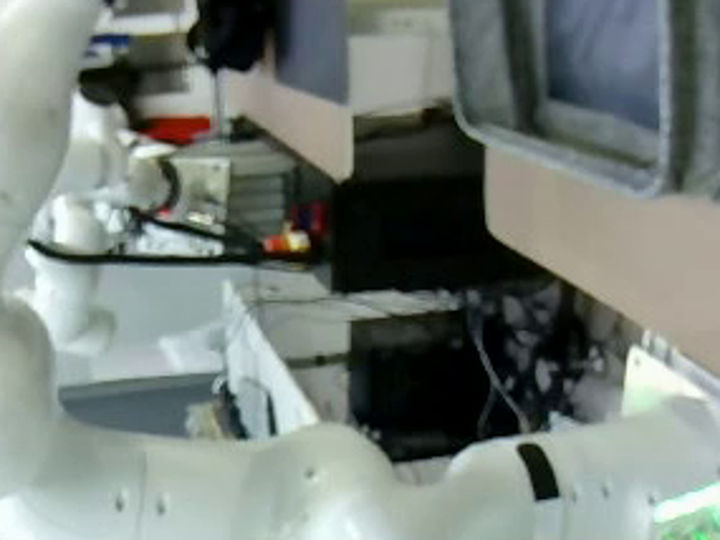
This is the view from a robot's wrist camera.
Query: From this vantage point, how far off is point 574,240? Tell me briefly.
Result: About 2.5 ft.
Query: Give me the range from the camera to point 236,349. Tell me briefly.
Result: Looks like 8.7 ft.
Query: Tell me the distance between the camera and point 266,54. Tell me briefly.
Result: Somewhere near 7.3 ft.
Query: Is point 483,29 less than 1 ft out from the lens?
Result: no
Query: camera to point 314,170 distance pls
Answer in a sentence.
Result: The depth is 6.4 ft.
